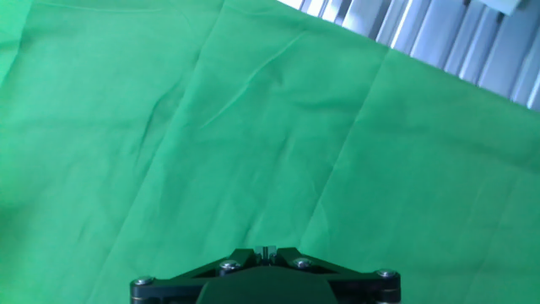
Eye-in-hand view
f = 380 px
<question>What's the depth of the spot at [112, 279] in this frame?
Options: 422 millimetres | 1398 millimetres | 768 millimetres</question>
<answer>422 millimetres</answer>
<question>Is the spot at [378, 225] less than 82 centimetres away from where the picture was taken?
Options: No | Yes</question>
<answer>Yes</answer>
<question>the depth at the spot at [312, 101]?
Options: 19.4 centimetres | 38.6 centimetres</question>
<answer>38.6 centimetres</answer>
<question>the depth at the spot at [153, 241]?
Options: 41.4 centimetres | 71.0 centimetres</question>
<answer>41.4 centimetres</answer>
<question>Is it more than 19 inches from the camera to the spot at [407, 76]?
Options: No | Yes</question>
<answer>No</answer>
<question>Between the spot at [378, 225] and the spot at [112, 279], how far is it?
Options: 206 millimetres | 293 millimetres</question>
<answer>293 millimetres</answer>
